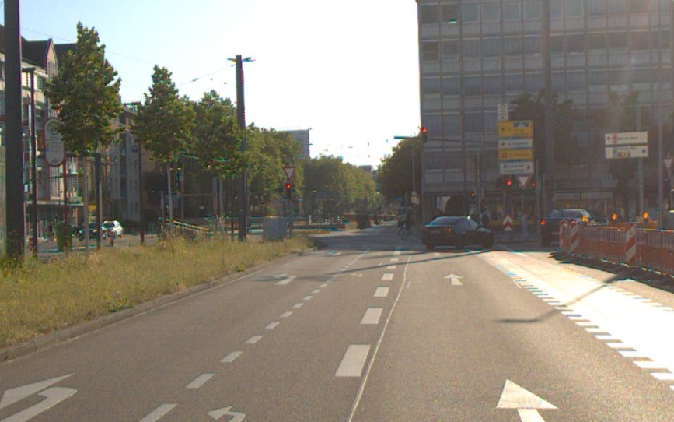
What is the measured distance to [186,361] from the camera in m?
13.4

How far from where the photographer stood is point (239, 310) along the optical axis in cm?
2070

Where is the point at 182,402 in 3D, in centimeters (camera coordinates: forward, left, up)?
(1071, 132, -155)

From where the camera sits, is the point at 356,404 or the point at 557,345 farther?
the point at 557,345

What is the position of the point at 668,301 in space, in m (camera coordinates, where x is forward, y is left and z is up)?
(22.41, -5.89, -1.53)

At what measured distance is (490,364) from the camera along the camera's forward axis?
1319 centimetres

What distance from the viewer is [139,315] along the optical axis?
19.6m

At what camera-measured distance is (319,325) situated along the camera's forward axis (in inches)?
700

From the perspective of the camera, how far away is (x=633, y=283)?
27.6 m

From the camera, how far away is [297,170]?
6773 centimetres

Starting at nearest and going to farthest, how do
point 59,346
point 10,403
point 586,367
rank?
point 10,403, point 586,367, point 59,346

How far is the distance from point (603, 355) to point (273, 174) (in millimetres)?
54897

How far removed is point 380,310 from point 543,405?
10.4m

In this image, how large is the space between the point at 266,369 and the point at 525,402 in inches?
128

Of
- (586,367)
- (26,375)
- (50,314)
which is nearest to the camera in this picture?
(26,375)

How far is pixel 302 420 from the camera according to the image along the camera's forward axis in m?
9.48

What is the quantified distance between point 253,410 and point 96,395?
167cm

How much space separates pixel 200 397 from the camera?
10.8m

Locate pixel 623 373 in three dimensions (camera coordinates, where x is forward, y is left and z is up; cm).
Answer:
(1255, -286, -154)

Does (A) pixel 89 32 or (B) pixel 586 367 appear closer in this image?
(B) pixel 586 367

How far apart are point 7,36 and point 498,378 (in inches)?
626

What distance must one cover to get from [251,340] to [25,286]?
7.12 meters

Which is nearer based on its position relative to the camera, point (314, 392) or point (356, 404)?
point (356, 404)
